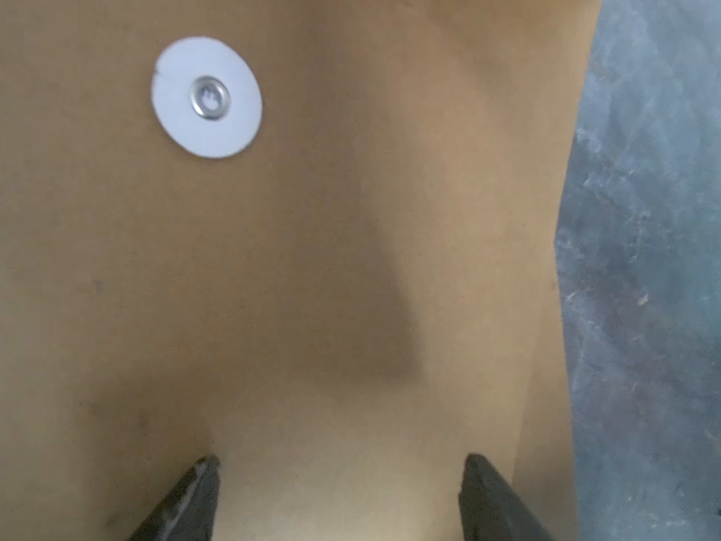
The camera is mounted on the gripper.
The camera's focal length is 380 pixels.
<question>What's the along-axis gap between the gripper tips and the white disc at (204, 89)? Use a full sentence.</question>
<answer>The approach-axis offset between the TCP and the white disc at (204, 89) is 0.032 m.</answer>
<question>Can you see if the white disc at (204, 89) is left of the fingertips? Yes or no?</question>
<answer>Yes.</answer>
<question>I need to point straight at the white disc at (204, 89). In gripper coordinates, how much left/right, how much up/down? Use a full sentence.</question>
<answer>The sideways and vertical offset from the gripper's axis to the white disc at (204, 89) is 0.030 m to the left and 0.083 m up.</answer>
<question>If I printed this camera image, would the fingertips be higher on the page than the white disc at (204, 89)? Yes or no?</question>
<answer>No.</answer>
